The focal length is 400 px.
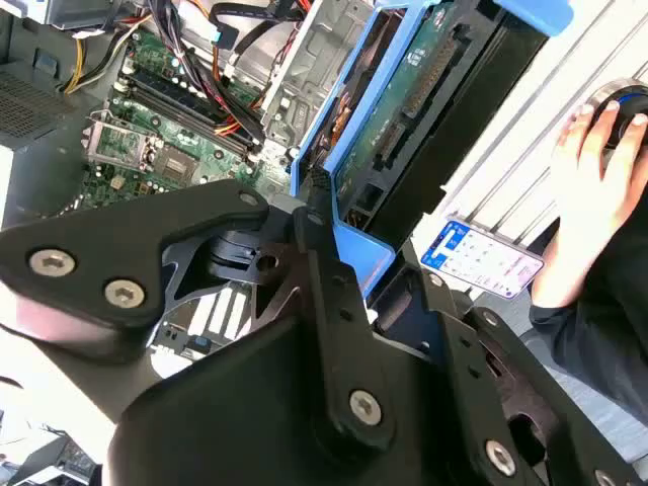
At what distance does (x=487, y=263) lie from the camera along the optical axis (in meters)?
0.543

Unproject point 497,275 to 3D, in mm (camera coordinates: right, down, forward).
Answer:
(242, 48, 553)

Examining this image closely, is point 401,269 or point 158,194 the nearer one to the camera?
point 158,194

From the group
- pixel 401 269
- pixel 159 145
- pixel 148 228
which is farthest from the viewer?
pixel 159 145

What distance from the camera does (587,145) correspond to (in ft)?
1.380

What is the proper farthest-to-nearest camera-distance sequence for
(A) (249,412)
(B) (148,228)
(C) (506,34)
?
(C) (506,34), (B) (148,228), (A) (249,412)

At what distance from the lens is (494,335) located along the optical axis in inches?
4.32

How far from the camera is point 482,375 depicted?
0.083 metres

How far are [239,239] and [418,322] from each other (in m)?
0.054

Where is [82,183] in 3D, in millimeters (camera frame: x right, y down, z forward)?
(-291, -70, 483)

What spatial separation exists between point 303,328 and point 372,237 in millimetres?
58

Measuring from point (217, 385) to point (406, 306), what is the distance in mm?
76

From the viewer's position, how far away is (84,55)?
1.266ft

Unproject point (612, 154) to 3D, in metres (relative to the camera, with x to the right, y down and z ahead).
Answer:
(0.300, -0.090, 0.411)

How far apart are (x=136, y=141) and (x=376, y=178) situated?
402 millimetres

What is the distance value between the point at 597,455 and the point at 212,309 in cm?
47.3

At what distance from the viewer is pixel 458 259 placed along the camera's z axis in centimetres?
53.9

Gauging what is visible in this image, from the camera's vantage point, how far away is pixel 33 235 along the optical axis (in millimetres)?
68

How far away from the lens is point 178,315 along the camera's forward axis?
0.492 metres

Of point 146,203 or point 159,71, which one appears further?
point 159,71

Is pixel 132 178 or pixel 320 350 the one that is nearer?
pixel 320 350

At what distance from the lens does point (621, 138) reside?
1.326 ft

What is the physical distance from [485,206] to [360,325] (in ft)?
1.552
